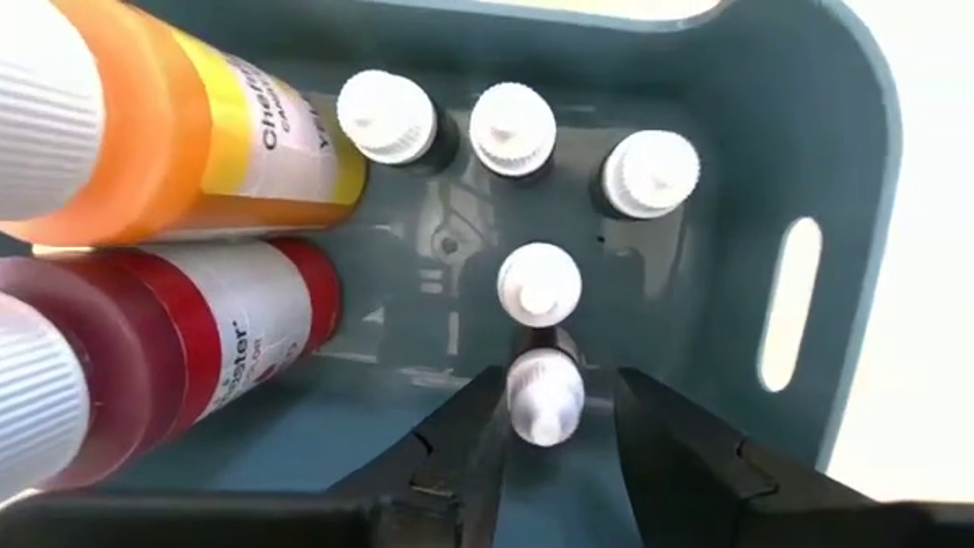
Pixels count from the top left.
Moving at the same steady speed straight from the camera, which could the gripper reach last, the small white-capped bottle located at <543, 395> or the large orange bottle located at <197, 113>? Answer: the small white-capped bottle
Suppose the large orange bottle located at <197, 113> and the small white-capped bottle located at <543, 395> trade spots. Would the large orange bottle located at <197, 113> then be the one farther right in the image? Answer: yes
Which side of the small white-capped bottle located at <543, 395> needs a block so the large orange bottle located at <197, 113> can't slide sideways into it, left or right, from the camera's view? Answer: left
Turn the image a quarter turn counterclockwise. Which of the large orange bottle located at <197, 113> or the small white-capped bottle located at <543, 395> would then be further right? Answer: the small white-capped bottle
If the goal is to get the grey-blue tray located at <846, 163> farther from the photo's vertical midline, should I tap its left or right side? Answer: left
